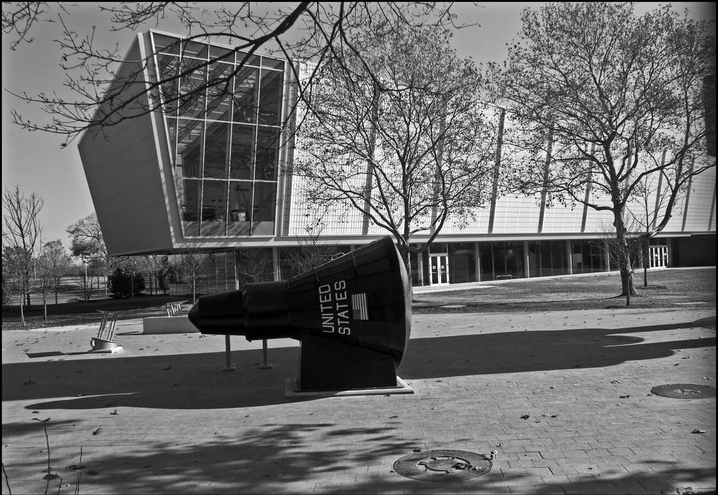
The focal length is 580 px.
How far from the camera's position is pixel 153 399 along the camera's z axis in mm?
8094

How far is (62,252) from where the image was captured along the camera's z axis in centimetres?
4959

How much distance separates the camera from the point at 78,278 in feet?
189

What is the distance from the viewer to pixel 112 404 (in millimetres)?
7824

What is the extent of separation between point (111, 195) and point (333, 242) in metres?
14.6

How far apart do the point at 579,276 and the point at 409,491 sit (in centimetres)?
4903

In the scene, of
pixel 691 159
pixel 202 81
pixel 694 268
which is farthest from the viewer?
pixel 694 268

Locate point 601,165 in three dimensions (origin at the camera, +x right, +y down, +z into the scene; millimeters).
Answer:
(9766, -3300, 23188)

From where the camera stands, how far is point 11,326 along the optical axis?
928 inches

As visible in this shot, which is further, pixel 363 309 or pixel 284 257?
pixel 284 257

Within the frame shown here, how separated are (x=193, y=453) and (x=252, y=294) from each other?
2644 millimetres

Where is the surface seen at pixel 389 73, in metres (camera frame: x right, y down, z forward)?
(1.16, -6.69, 22.20)

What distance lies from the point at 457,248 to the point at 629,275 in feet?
71.7

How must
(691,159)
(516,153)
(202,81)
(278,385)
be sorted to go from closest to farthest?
(278,385) < (202,81) < (691,159) < (516,153)

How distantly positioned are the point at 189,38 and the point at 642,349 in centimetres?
927

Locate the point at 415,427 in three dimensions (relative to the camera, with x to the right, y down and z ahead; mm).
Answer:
(615, 1953, 6262)

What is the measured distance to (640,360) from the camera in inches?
370

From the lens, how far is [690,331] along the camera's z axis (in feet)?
41.1

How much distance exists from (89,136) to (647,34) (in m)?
33.2

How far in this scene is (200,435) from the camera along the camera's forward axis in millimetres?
6211

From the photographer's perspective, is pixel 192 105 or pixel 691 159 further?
pixel 691 159

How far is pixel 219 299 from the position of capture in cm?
797

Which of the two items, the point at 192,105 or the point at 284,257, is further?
the point at 284,257
